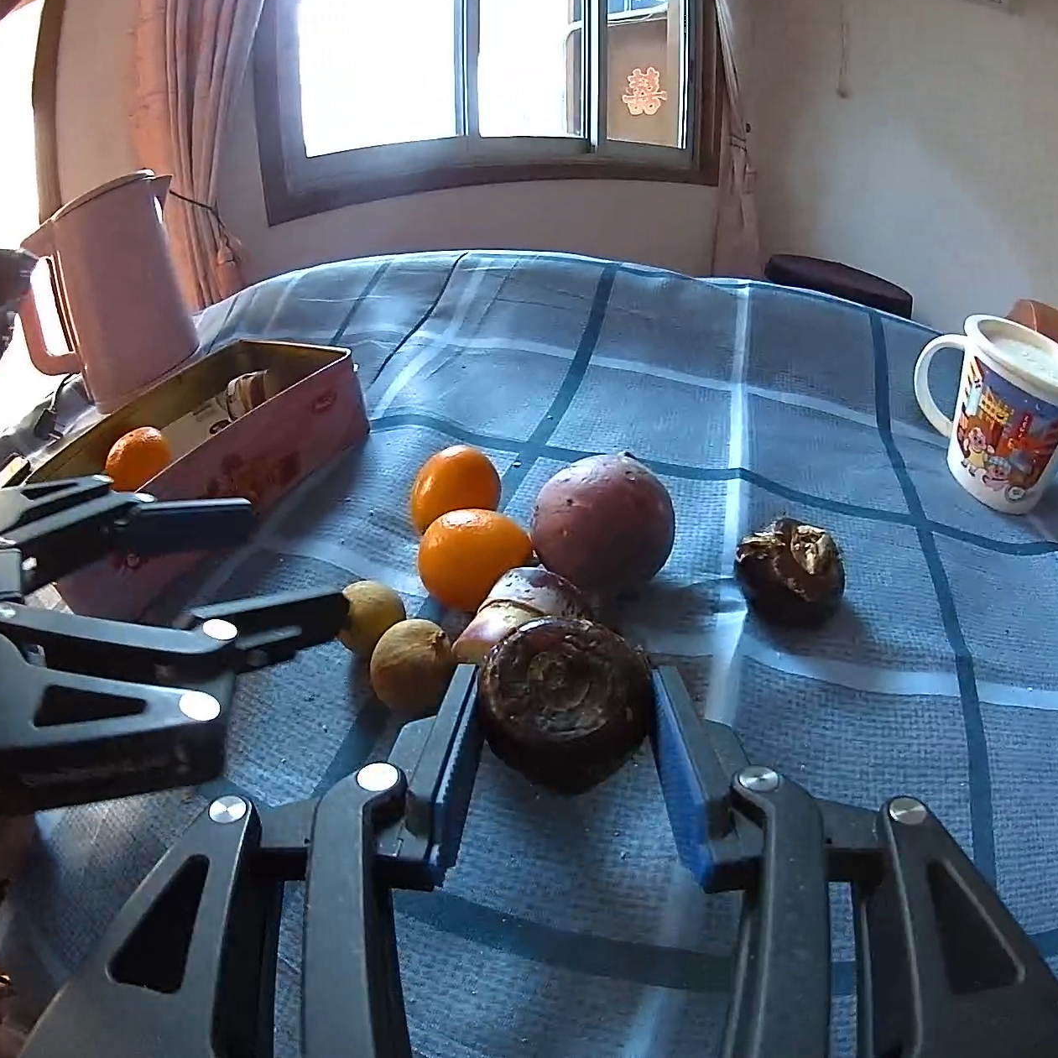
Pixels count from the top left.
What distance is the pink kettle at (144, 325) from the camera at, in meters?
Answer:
0.336
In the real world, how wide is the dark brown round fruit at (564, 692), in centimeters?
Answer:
3.7
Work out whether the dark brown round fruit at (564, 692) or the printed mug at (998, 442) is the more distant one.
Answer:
printed mug
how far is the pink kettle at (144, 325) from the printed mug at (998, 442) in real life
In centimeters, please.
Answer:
67.5
